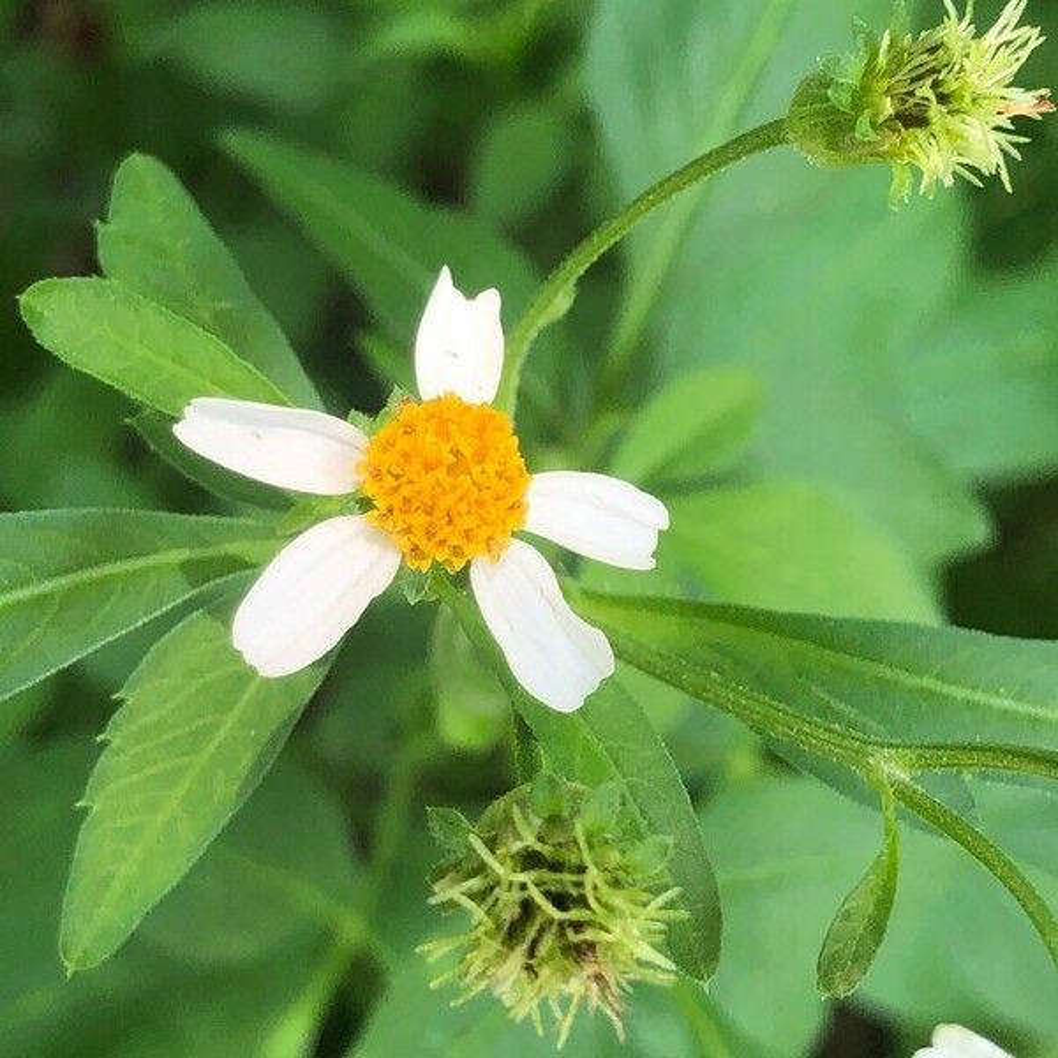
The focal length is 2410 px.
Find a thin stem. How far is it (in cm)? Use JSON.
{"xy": [612, 235], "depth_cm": 13.7}
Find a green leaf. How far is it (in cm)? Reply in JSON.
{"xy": [633, 771], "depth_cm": 13.6}
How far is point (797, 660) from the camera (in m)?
0.143
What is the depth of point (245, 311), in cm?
14.8
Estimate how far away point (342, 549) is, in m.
0.135
